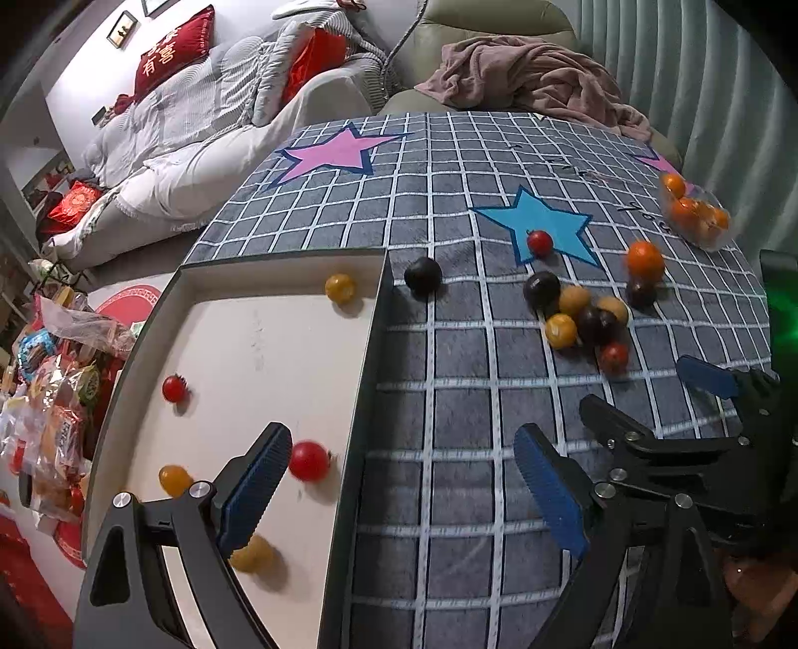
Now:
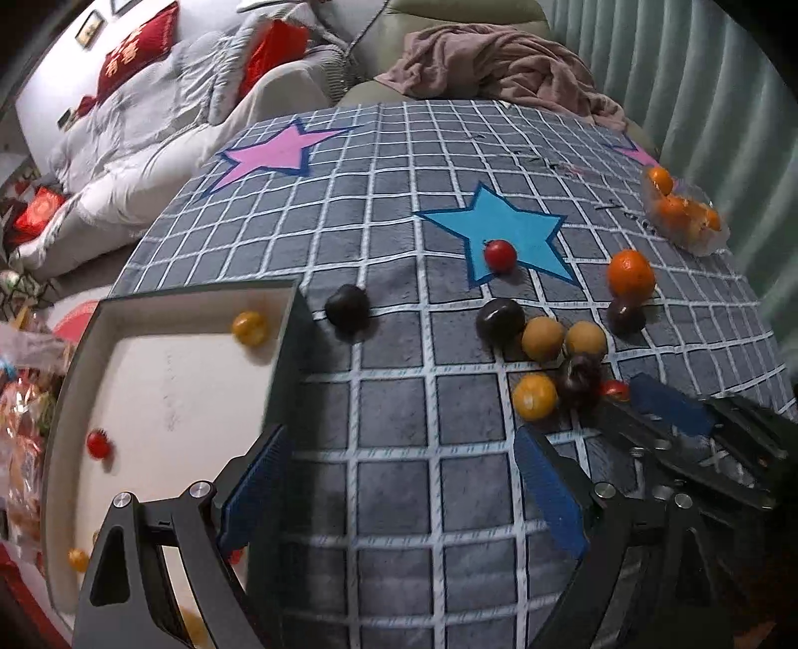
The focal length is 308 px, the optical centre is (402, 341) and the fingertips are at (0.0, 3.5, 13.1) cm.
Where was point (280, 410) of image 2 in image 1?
[374, 351]
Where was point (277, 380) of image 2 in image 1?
[373, 326]
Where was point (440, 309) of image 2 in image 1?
[494, 281]
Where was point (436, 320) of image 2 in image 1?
[492, 288]
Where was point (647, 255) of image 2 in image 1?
[661, 249]
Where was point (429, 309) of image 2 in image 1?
[486, 280]
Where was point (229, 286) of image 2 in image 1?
[320, 253]
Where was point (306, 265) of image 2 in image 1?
[383, 245]
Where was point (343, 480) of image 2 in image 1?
[423, 404]
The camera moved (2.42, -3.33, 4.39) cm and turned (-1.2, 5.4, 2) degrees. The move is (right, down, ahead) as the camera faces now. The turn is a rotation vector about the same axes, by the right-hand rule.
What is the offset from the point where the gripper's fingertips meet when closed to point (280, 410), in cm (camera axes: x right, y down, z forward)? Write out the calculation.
Same point in image 1: (374, 351)
Lens distortion: too large to triangulate
Estimated depth ≈ 13.0 cm
Right of the camera ≈ -5.6 cm
Down from the camera ≈ 3.1 cm
Offset = (right, down, depth) - fingertips = (-5.6, 3.1, 13.0) - (0.0, 3.5, 13.1) = (-5.6, -0.4, -0.1) cm
Is that point where the fingertips would close? no
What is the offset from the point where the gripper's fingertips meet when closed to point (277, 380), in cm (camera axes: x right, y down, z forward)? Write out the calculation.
Same point in image 1: (373, 326)
Lens distortion: too large to triangulate
Estimated depth ≈ 12.9 cm
Right of the camera ≈ -5.6 cm
Down from the camera ≈ 1.7 cm
Offset = (right, down, depth) - fingertips = (-5.6, 1.7, 12.9) - (0.0, 3.5, 13.1) = (-5.6, -1.8, -0.2) cm
Is that point where the fingertips would close? no
